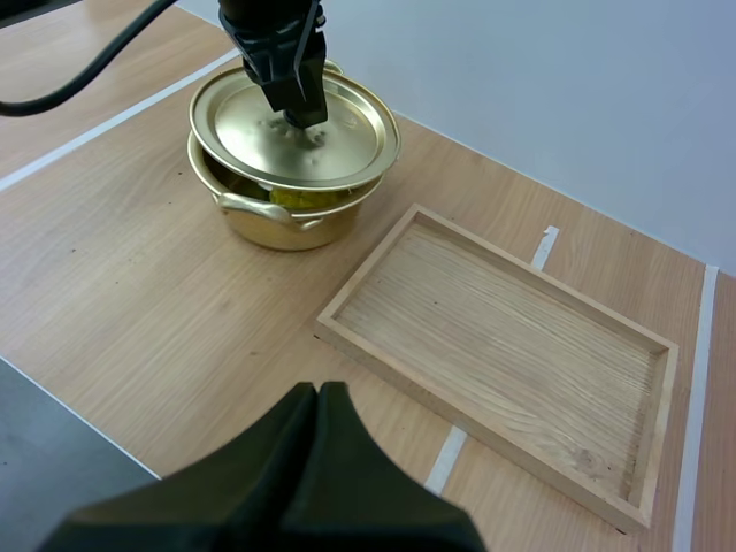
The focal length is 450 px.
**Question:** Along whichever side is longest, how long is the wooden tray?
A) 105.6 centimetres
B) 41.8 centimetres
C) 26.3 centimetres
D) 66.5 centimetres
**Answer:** C)

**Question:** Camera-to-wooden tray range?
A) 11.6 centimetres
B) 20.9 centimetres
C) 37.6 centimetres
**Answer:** C)

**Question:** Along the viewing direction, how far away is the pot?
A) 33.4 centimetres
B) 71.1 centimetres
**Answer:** A)

